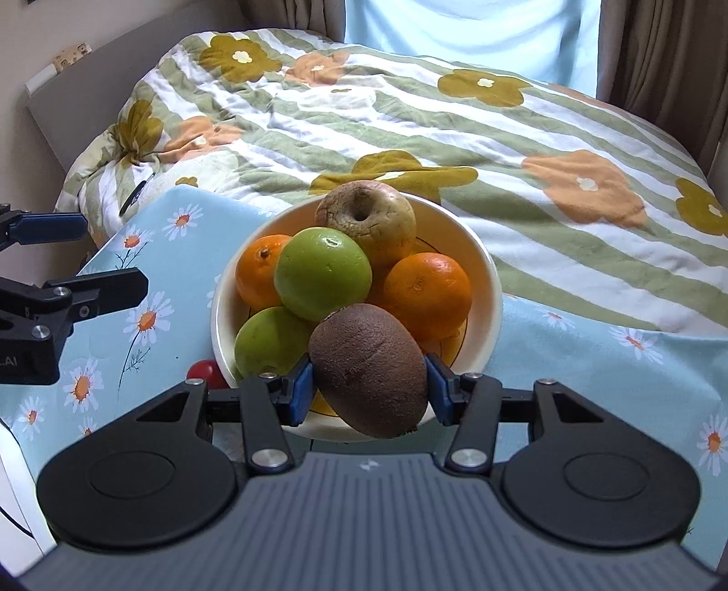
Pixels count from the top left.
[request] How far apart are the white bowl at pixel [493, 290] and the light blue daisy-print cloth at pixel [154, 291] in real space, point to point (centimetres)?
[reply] 30.2 centimetres
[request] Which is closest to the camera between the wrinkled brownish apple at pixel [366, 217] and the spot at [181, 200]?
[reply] The wrinkled brownish apple at pixel [366, 217]
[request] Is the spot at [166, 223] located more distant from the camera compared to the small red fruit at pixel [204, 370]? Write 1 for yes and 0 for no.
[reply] 1
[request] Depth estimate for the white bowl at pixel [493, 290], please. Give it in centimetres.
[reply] 21.0 centimetres
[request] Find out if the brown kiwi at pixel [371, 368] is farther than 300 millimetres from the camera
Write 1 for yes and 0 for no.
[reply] 0
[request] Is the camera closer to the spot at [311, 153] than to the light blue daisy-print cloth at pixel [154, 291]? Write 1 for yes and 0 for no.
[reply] 0
